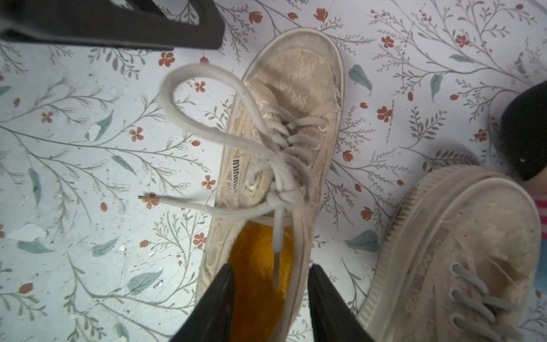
**Which side edge of the image, right or left, would the white shoelace at (498,331) reach first if pushed sideways along the shortest route out?**
right

**Starting from the centre of the picture, which direction leads toward the white shoelace at (498,331), right or left?**
right

**If a spotlight crossed the photo starting at the left edge, would it light the shoe at (451,287) before or after lighting the centre?**
after

